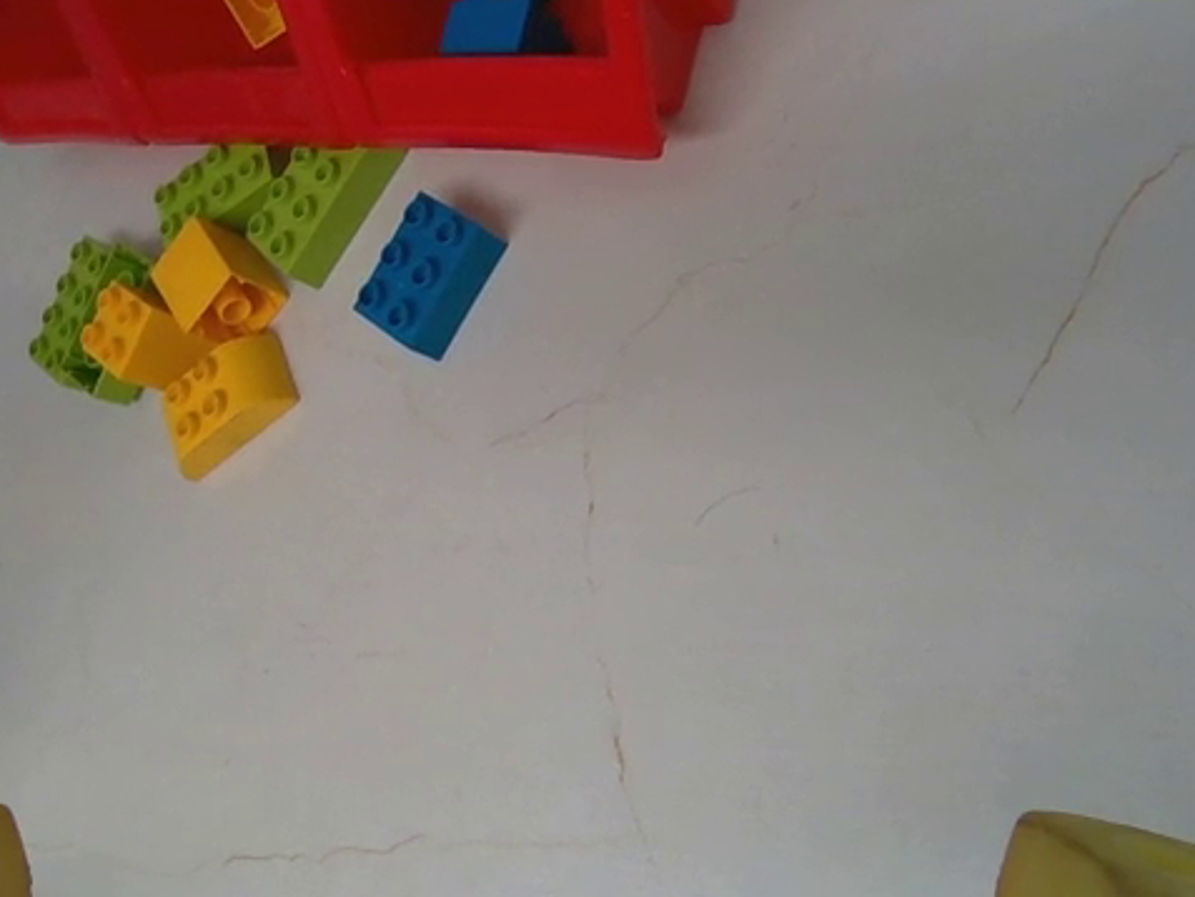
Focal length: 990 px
1. Give me the range from the camera to the small blue lego at (489, 26).
314 mm
2. How far is the yellow lego at (239, 389) from where the picture was taken?
377 mm
3. The yellow lego at (239, 389) width?
35 mm
4. Please determine how far apart the blue brick at (429, 279) and the small blue lego at (489, 26) are.
82 mm
5. Give me a length estimate for the yellow lego at (239, 389).
56 mm
6. How wide must the gripper open to fit around the blue brick at (429, 279)?
37 mm
7. Camera distance of the blue brick at (429, 279)?
328 mm
